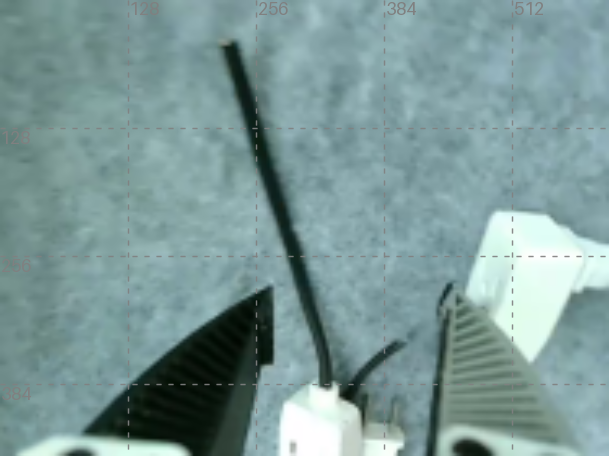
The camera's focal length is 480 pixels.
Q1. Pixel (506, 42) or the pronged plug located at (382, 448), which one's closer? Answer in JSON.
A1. {"answer": "pixel (506, 42)"}

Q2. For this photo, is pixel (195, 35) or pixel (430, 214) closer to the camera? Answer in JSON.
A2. {"answer": "pixel (195, 35)"}

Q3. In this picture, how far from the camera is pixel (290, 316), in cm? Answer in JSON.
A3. {"answer_cm": 18.1}

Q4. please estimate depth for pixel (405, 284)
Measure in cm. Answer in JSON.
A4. {"answer_cm": 17.7}

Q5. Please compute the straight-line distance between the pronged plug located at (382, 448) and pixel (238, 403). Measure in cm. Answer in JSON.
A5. {"answer_cm": 12.0}

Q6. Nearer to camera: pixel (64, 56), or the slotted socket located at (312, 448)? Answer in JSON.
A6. {"answer": "pixel (64, 56)"}

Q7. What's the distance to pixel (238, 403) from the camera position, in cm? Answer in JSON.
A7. {"answer_cm": 9.9}

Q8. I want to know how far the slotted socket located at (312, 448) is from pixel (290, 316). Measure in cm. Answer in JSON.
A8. {"answer_cm": 5.0}

